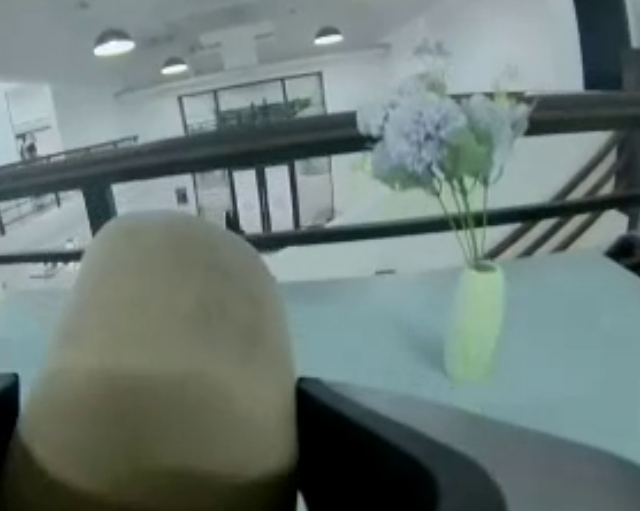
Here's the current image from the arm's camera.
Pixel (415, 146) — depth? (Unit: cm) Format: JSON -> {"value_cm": 27.4}
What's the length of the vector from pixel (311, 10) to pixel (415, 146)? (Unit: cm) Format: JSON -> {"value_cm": 650.0}
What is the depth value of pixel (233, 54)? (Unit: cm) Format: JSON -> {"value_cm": 532.8}
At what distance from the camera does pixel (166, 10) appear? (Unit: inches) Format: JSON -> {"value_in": 164.3}
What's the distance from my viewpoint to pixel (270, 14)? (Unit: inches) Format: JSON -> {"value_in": 210.0}
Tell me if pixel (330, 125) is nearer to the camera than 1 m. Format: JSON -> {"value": true}
